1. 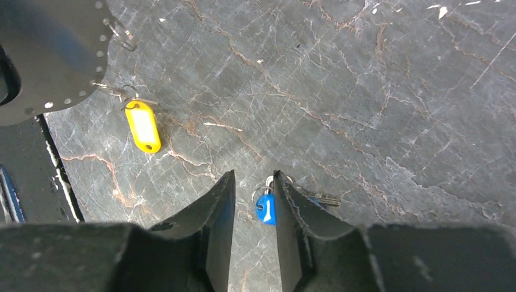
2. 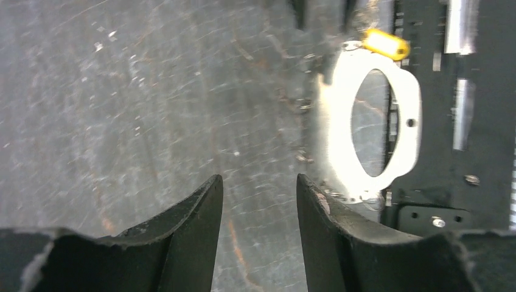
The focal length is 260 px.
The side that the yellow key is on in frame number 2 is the right.
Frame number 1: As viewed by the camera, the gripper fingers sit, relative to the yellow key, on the right.
